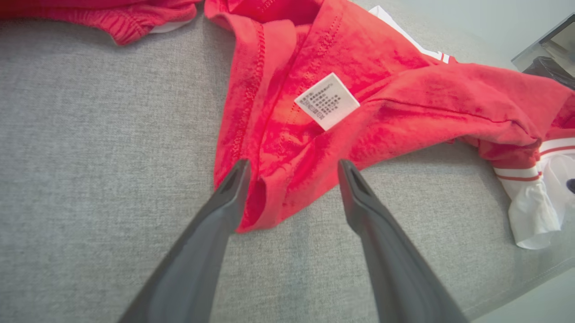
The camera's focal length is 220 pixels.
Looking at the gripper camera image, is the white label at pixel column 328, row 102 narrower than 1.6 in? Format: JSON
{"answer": true}
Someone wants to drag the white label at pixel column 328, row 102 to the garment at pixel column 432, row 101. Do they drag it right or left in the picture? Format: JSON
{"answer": "right"}
